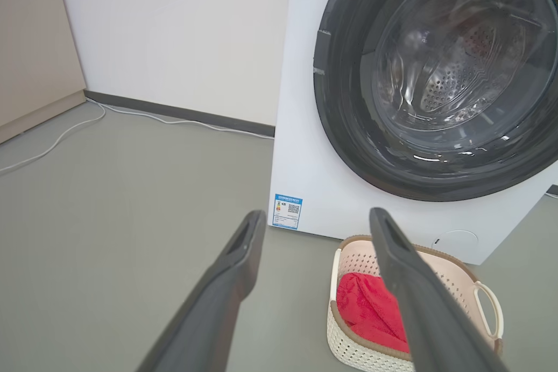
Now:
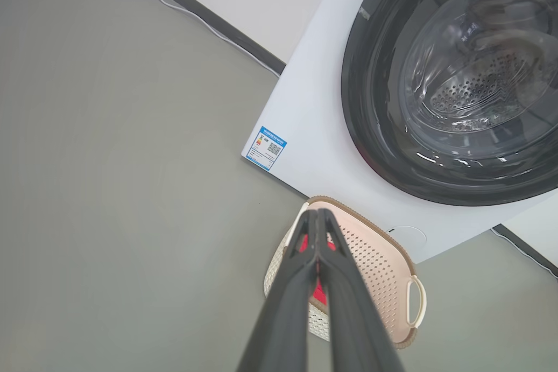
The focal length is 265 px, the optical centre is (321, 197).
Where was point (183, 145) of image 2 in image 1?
[216, 236]
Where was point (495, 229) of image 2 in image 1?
[550, 192]
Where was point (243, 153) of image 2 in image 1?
[269, 223]
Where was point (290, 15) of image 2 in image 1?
[269, 86]
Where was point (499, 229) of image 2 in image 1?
[555, 190]
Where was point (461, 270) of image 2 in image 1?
[534, 252]
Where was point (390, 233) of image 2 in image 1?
[436, 245]
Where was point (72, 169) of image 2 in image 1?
[131, 294]
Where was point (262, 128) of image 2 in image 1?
[277, 196]
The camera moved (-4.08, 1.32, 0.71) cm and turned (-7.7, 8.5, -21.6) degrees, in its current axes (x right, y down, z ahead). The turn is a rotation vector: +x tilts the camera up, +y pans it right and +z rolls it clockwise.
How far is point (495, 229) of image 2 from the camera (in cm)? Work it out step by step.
In image 1: (550, 192)
Lens distortion: too large to triangulate
Depth by eye ~ 142.8 cm
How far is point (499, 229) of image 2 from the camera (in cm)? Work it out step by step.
In image 1: (555, 190)
Lens distortion: too large to triangulate
Depth by eye ~ 142.9 cm
